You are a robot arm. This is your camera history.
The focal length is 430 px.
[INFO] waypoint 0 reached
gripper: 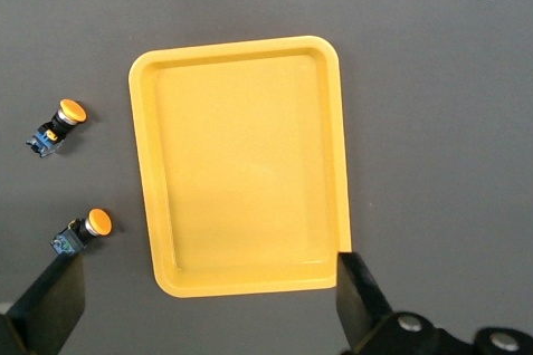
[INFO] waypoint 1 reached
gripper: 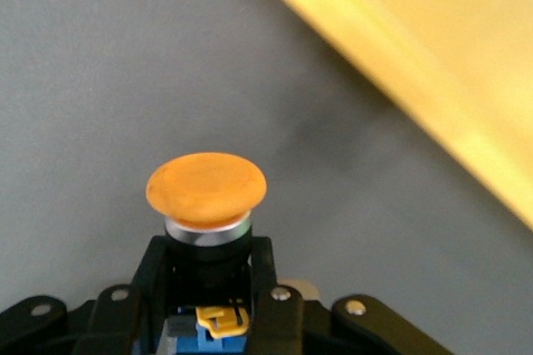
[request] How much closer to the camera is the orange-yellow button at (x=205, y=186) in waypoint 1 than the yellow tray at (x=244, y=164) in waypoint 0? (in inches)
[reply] 17.7 in
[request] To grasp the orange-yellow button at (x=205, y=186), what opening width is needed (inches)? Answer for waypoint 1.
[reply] 1.5 in
